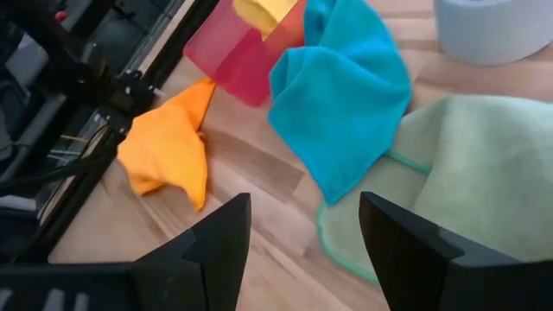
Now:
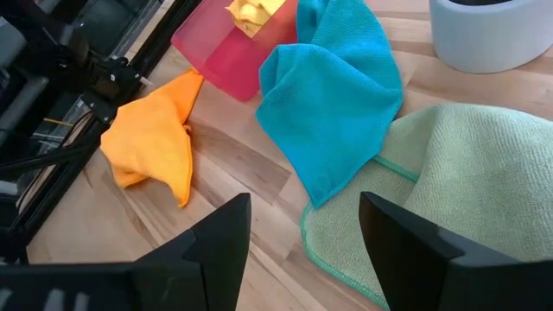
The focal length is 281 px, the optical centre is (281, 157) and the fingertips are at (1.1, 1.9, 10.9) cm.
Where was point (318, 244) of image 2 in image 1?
[334, 240]
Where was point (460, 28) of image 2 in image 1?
[463, 23]
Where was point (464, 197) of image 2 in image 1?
[478, 186]
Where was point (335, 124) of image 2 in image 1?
[346, 123]
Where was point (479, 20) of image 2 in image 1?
[482, 14]
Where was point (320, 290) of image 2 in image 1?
[338, 286]
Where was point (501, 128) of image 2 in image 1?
[512, 116]
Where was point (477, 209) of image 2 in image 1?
[492, 197]
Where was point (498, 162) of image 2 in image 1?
[511, 150]
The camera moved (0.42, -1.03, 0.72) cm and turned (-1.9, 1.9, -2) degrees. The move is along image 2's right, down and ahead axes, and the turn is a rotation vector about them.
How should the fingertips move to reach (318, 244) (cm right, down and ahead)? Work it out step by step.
Same point in image 1: (334, 240)
Lens distortion: small
Without the rotation = (334, 240) rotated by (1.9, -1.9, 2) degrees = (321, 231)
Disparity in y = 231 − 244 = -13 px
Pixels from centre = 231 − 157 = 74 px
Depth = (focal length × move down − pixels from centre × move ahead) / disparity = (281 × (-1.03) − 74 × 0.72) / (-13) = (-289.43 − 53.28) / (-13) = -342.71 / (-13) = 26.4 cm
Right of the camera = (x − centre x) × depth / focal length = (318 − 281) × 26.4 / 281 = 3.5 cm
Down from the camera = (y − centre y) × depth / focal length = (244 − 157) × 26.4 / 281 = 8.2 cm
From the fingertips = (right, down, depth) − fingertips = (3.5, 8.2, 26.4) − (1.1, 1.9, 10.9) = (2.4, 6.3, 15.5) cm
If I closed now, would that point be between the fingertips? no
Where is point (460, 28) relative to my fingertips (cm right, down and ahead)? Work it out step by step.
Same point in image 1: (463, 23)
Lens distortion: small
Without the rotation = (463, 23) rotated by (1.9, -1.9, 2) degrees = (457, 21)
Disparity in y = 21 − 28 = -7 px, too small to triangulate
Depth ≈ 22.8 cm
Right of the camera ≈ 14.6 cm
Down from the camera ≈ -10.6 cm
From the fingertips = (right, down, depth) − fingertips = (14.6, -10.6, 22.8) − (1.1, 1.9, 10.9) = (13.5, -12.5, 11.9) cm
If I closed now, would that point be between the fingertips? no
